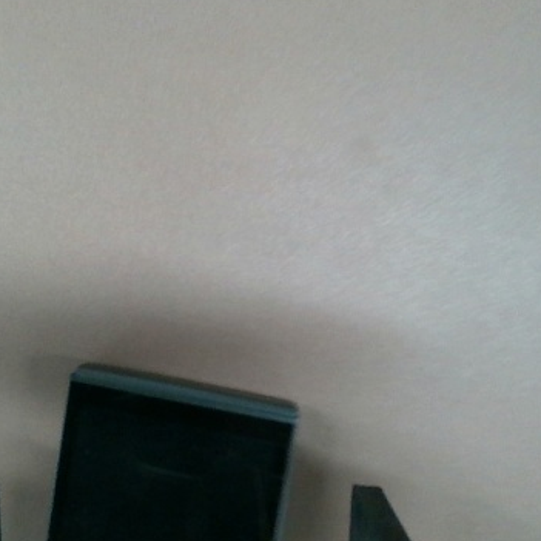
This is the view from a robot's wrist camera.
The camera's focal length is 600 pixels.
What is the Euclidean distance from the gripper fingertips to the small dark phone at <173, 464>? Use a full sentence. Right now, the small dark phone at <173, 464> is 0.015 m from the gripper tips.
